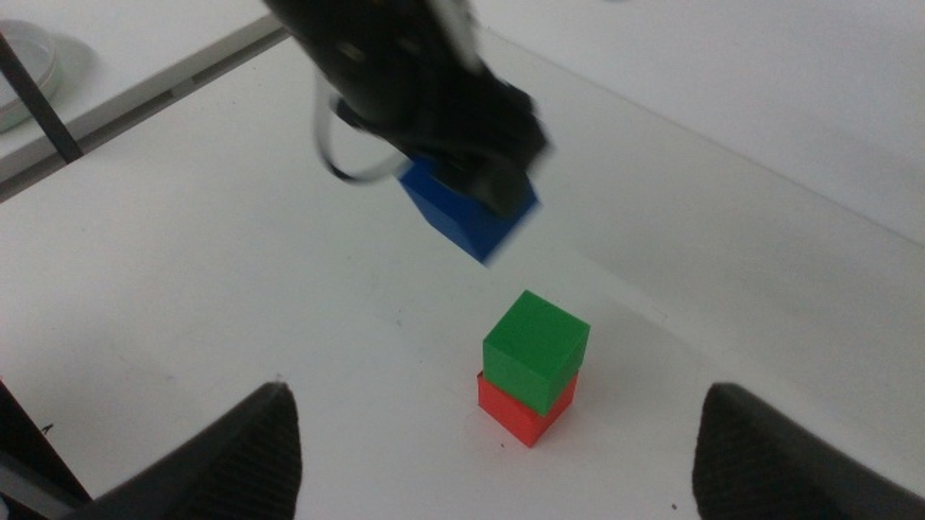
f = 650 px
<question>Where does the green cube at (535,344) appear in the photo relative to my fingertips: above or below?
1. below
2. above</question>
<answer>2</answer>
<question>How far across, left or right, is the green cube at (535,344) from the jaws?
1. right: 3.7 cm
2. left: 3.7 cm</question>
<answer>1</answer>
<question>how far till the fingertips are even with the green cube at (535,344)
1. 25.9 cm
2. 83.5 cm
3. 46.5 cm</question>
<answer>1</answer>
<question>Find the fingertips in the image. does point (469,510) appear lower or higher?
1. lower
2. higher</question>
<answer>1</answer>
